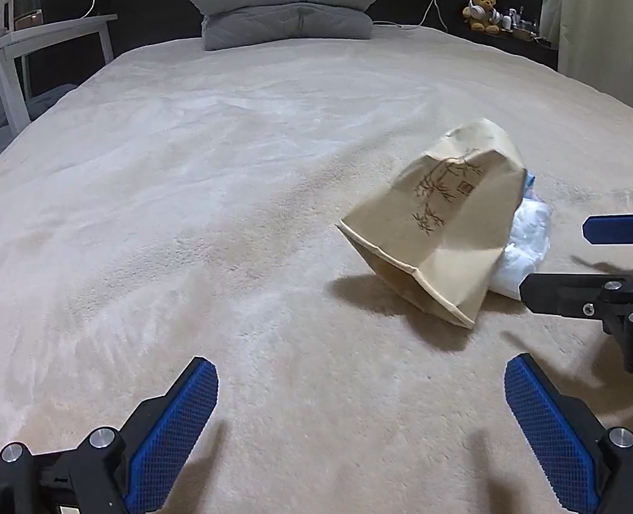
* **lens-to-spot at column 369, row 476 distance:** 11.4 cm.
* **the spot at column 84, row 315 depth:** 17.8 cm.
* **camera depth of the spot at column 296, row 1:** 108.4 cm.
* **measured depth of the spot at column 401, row 467:** 11.7 cm.
* **closest to lens, the spot at column 611, row 374 or the spot at column 273, row 507:** The spot at column 273, row 507.
